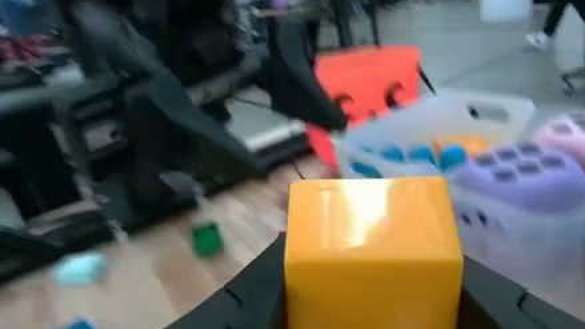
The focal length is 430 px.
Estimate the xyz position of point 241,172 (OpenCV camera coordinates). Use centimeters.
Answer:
(-2.6, 0.4, 22.7)

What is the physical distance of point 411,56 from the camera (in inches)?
20.90

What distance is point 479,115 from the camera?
521 mm

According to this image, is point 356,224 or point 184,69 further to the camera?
point 184,69

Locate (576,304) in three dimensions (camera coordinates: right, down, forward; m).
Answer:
(0.204, 0.100, 0.293)

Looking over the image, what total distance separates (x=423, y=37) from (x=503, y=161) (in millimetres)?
5396

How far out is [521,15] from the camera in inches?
208.92

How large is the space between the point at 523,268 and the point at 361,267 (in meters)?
0.275

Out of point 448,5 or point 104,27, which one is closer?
point 104,27

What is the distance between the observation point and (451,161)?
42.6cm

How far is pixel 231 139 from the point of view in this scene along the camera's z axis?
22.8 cm

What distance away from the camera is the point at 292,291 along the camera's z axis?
0.258 ft

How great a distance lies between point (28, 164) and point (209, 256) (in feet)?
1.920

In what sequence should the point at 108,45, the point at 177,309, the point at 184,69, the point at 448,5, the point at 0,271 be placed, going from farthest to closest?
the point at 448,5, the point at 0,271, the point at 177,309, the point at 108,45, the point at 184,69

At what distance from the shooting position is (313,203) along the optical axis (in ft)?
0.289

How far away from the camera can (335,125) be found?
25.8 centimetres

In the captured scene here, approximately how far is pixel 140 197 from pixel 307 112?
36.7 centimetres

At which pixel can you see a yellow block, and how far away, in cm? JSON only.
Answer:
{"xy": [373, 288], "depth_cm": 7.6}
